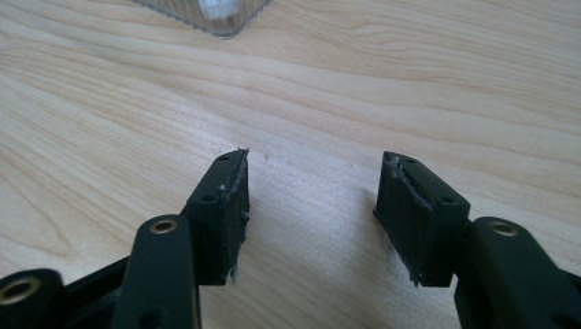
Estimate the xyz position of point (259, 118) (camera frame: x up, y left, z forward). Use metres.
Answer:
(0.020, 0.013, 0.128)

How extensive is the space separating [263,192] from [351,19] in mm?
110

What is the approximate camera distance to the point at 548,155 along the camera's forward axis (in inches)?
4.77

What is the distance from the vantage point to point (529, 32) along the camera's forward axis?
0.516 feet

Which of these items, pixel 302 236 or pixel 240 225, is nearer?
pixel 240 225

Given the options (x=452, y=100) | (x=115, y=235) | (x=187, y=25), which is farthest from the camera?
(x=187, y=25)

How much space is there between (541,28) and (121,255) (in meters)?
0.23

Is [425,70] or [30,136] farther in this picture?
[425,70]

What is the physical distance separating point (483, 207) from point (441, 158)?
0.077ft

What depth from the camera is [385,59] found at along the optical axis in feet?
0.48

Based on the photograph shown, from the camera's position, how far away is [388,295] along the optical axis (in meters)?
0.10

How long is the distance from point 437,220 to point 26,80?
0.586ft

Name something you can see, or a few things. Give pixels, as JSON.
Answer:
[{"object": "clear box", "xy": [206, 15]}]

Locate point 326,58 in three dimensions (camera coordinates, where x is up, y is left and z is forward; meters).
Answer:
(0.052, -0.018, 0.146)

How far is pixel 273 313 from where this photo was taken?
93 millimetres

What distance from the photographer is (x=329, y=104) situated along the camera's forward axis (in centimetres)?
13.2

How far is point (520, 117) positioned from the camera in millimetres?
130

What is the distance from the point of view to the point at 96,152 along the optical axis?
120mm
